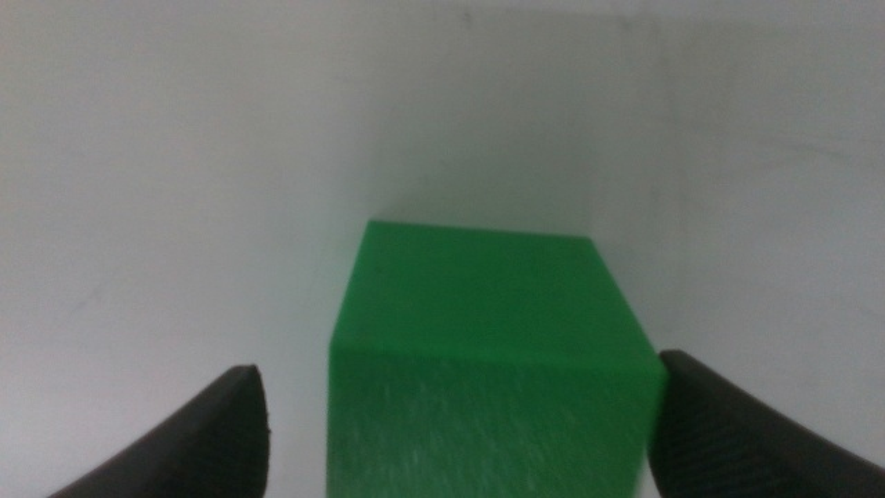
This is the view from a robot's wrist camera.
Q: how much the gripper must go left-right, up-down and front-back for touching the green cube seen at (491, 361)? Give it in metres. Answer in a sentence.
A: The green cube seen at (491, 361) is 0.004 m to the right, 0.021 m up and 0.016 m back.
